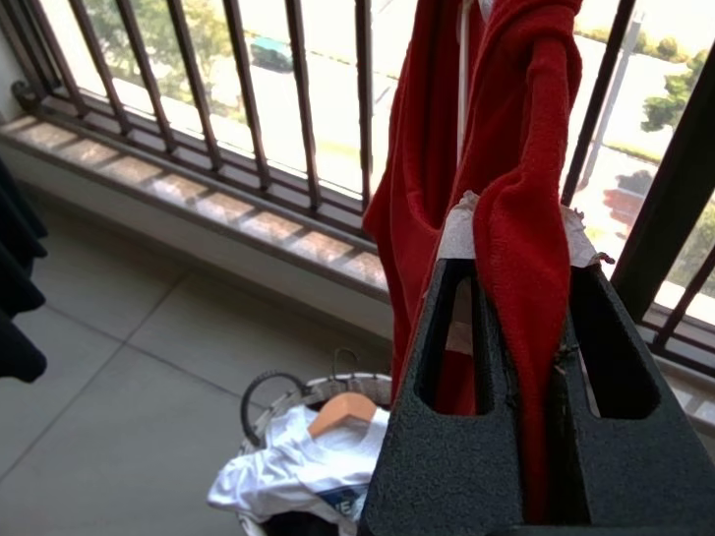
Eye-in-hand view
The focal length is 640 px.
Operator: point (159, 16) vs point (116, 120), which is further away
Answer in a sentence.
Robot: In this photo, of point (159, 16) and point (116, 120), the more distant one is point (116, 120).
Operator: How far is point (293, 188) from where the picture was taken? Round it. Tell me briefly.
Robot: In this image, the depth of point (293, 188) is roughly 1.4m.
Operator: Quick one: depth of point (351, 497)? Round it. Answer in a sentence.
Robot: The distance between the camera and point (351, 497) comes out to 1.0m.
